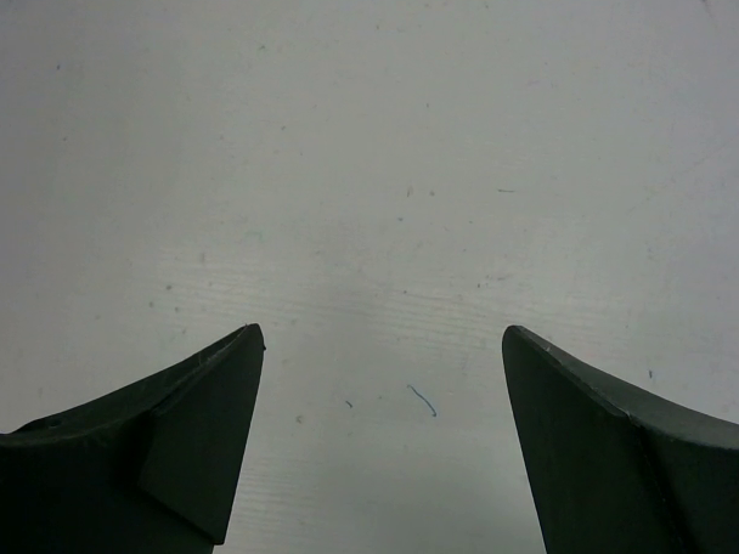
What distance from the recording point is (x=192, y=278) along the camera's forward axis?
31.8 centimetres

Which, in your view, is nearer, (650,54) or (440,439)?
(440,439)

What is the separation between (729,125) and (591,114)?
9.0 centimetres

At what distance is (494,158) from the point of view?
0.32 metres

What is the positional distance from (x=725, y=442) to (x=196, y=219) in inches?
12.63

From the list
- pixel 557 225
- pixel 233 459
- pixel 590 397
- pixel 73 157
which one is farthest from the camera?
pixel 73 157

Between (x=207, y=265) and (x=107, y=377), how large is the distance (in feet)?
0.31

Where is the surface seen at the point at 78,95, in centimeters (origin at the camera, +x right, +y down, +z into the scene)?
(-21.8, -13.6, 36.3)

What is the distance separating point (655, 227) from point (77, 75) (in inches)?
16.82

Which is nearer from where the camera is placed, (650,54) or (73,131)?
(650,54)

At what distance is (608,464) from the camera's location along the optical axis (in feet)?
0.26

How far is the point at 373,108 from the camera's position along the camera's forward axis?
13.18 inches

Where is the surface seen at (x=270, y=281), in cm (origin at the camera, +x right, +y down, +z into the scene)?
(-6.4, 0.3, 31.2)

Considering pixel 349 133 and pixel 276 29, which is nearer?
pixel 349 133

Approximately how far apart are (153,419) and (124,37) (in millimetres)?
389

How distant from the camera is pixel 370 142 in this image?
1.079ft

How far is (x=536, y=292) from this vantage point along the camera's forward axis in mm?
293

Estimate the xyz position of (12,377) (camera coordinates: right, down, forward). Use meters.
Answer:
(-0.231, 0.065, 0.314)

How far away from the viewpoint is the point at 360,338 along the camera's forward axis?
0.30 metres

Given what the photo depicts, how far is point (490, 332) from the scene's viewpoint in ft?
0.95

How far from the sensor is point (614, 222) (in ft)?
0.98

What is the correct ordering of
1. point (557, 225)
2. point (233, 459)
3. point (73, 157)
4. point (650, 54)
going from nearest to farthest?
point (233, 459) < point (557, 225) < point (650, 54) < point (73, 157)

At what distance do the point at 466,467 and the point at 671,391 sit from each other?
0.13 metres
